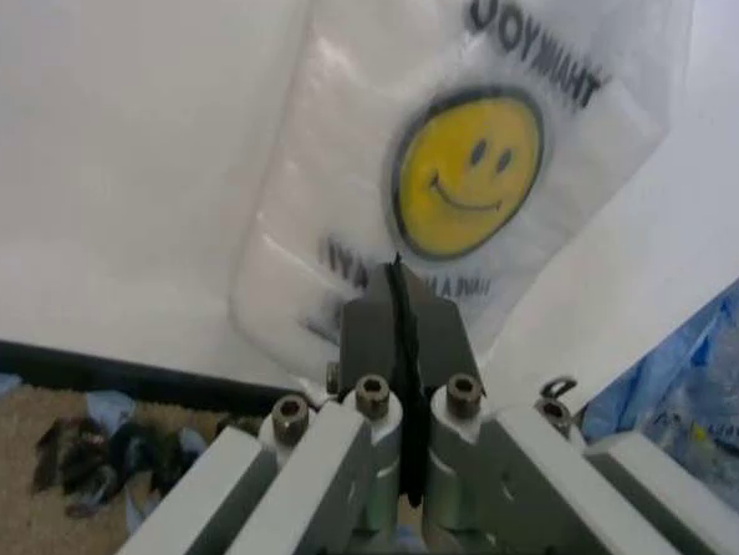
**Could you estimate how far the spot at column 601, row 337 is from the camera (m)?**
0.612 meters.

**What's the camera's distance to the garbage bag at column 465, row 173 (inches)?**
I'd estimate 11.9 inches.

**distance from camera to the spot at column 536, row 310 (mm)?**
That's 535 millimeters.

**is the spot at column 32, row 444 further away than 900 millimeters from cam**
nope

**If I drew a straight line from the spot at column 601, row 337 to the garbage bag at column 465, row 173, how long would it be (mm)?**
approx 435 millimeters

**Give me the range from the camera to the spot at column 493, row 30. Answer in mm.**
Its depth is about 253 millimeters.

